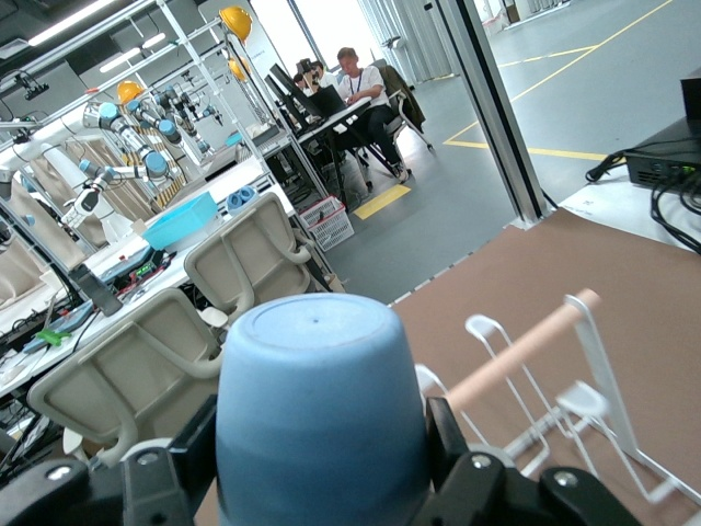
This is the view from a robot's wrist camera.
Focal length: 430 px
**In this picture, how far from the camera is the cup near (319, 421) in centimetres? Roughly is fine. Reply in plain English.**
I'd estimate 11 centimeters.

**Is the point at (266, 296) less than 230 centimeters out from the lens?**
yes

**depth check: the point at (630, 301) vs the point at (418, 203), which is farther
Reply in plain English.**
The point at (418, 203) lies farther out.

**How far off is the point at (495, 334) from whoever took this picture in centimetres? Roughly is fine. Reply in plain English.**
That's 33 centimeters.

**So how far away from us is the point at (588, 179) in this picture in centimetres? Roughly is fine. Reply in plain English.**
74 centimeters from the camera.

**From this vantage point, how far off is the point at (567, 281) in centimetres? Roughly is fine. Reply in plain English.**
It's 56 centimeters away.

